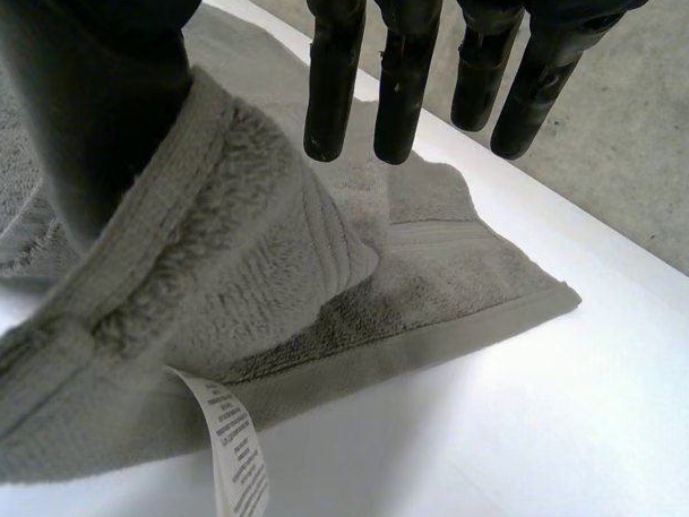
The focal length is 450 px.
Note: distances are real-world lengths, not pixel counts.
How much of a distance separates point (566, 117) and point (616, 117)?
0.059m

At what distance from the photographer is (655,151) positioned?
561 millimetres

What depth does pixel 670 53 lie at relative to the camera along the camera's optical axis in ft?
1.737

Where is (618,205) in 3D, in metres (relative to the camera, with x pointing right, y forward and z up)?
(0.366, 0.599, 0.071)

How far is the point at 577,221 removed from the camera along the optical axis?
57.7 centimetres

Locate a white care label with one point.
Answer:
(238, 461)

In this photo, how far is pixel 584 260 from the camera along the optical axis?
48.6cm

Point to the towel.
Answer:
(258,247)

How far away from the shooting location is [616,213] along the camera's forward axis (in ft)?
1.979

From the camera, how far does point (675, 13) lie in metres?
0.517

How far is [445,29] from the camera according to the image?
665 mm

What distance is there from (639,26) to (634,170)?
0.172m

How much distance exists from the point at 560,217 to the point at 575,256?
0.092 m

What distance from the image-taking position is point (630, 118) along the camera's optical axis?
56.7cm

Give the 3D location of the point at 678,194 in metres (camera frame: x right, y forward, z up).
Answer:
(0.417, 0.560, 0.081)
